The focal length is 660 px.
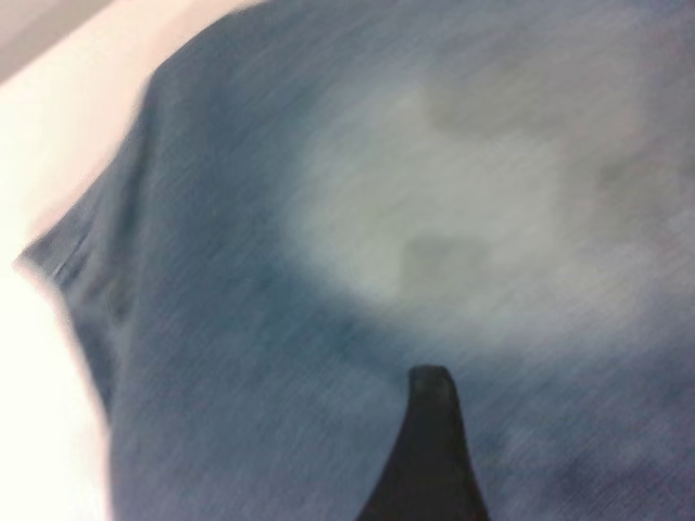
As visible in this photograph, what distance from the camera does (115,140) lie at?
24.6 centimetres

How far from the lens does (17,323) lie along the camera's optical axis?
26.8 cm

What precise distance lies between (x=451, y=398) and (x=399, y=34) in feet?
0.462

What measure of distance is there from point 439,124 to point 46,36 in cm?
15.0

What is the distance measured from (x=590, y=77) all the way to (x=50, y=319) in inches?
8.45

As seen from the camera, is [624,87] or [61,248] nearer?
[624,87]

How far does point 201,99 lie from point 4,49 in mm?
85

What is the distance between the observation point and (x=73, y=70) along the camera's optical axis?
0.246 meters

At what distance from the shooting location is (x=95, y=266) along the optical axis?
0.814 ft

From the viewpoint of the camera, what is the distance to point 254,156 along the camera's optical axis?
22.3 cm

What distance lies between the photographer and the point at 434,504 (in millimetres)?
82

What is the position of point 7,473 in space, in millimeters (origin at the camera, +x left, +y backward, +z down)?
(146, -281, 86)

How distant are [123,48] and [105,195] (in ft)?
0.175

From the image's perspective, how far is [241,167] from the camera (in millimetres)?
224

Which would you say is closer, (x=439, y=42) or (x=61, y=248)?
(x=439, y=42)

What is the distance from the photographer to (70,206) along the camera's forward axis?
0.835ft

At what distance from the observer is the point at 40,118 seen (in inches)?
9.91

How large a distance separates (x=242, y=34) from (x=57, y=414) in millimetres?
167

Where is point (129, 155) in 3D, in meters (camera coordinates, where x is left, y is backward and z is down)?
(0.081, -0.241, -0.040)

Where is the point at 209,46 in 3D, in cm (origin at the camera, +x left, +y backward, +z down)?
(5.0, -23.1, -7.7)
